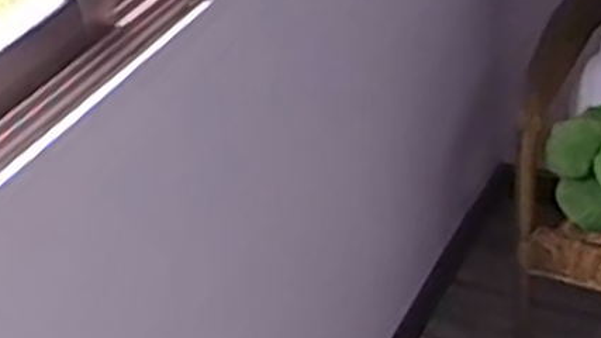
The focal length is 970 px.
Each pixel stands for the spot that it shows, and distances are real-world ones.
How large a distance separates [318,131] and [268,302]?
36.5 centimetres

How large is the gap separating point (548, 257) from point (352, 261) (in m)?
0.542

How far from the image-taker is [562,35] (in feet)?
5.359

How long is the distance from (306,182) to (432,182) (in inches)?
10.45

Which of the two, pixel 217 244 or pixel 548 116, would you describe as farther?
pixel 217 244

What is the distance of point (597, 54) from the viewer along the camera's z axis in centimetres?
158.2

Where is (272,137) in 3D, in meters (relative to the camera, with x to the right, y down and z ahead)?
(-0.057, -0.065, 2.031)

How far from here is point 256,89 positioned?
78.88 inches

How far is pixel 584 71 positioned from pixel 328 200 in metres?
0.636

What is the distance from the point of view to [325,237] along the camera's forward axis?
79.06 inches

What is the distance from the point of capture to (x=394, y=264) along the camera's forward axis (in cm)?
199.7

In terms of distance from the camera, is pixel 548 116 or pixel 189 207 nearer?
pixel 548 116

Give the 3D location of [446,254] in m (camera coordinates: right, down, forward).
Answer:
(0.303, 0.176, 1.996)

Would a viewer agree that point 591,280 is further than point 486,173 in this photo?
No

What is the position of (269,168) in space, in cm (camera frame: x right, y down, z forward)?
(-6.3, -0.1, 202.2)

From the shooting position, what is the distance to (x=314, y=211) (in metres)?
2.015

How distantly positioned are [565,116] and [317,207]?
2.022 feet

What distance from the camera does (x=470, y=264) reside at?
1979mm

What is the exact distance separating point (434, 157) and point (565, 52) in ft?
1.551

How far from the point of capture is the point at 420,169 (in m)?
2.030

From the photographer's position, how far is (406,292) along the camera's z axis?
196.9 centimetres
